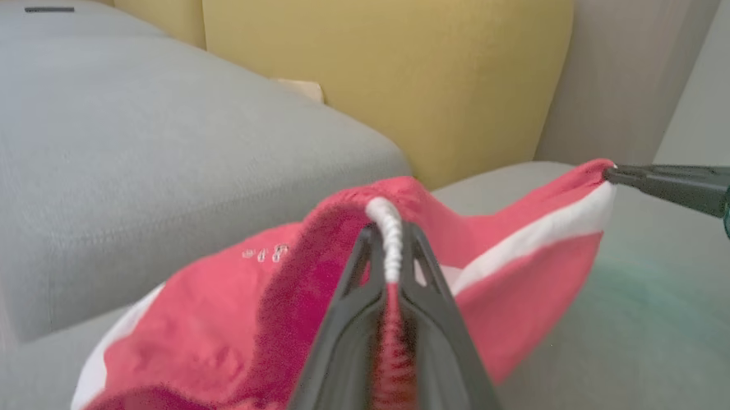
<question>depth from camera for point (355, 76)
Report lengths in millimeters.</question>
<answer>835 millimeters</answer>
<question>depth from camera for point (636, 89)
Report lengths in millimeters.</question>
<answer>716 millimeters</answer>
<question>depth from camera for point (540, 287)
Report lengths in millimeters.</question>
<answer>191 millimeters</answer>
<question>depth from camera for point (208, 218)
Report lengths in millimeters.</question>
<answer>478 millimeters</answer>
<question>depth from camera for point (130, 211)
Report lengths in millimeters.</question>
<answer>444 millimeters</answer>
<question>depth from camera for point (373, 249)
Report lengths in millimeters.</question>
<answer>91 millimeters</answer>
